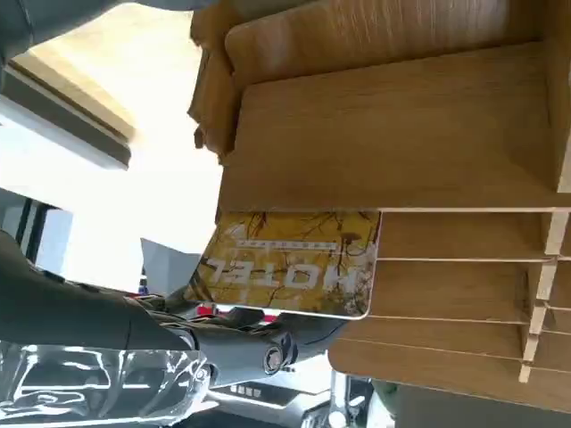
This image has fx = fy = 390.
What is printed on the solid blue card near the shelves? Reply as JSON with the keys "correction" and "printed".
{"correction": "the card is yellow, not blue", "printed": "large white lettering and dark branches"}
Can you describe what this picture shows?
A wooden shelf unit with several compartments is seen at an odd angle beside a bright opening, with a yellow card-like item with white lettering at its edge and dark robot parts on the left.
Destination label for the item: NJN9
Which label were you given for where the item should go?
Label NJN9
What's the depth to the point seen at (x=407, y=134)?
Roughly 4.6 inches.
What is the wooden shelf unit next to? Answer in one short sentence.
The wooden shelf unit is next to the yellow card with white lettering.
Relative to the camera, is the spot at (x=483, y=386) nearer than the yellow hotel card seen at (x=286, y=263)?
no
